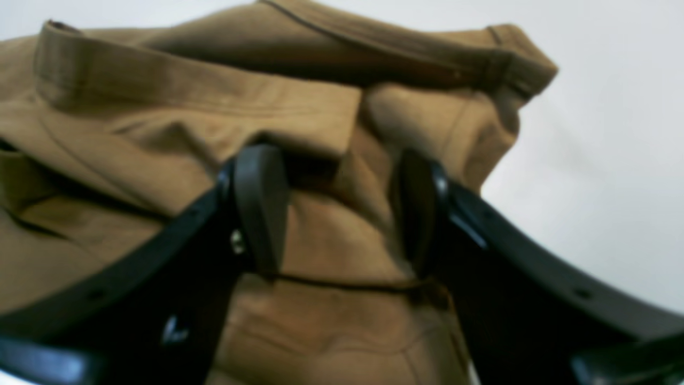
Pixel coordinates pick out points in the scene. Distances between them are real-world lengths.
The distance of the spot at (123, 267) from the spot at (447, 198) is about 7.9 cm.
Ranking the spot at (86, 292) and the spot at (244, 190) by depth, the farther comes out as the spot at (244, 190).
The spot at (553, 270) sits 5.7 cm from the camera.
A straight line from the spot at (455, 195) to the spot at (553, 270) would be 3.1 cm long.
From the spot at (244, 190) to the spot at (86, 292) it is 3.9 cm.
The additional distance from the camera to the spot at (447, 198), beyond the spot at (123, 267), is 2.3 cm.
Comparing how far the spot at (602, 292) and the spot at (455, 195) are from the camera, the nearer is the spot at (602, 292).
